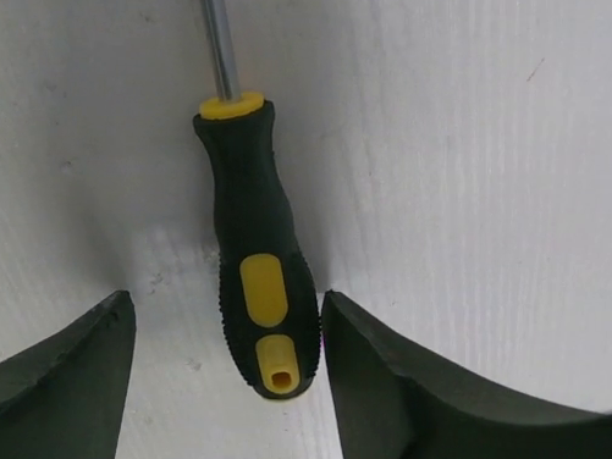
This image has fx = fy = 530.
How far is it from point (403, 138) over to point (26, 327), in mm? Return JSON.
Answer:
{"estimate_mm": 120}
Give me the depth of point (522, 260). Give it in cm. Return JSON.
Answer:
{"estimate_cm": 16}
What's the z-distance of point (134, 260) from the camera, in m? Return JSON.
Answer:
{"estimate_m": 0.14}
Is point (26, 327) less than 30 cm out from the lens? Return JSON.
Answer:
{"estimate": true}
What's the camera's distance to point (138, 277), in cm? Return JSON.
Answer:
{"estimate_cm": 14}
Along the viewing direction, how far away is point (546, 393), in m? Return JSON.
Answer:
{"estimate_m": 0.20}
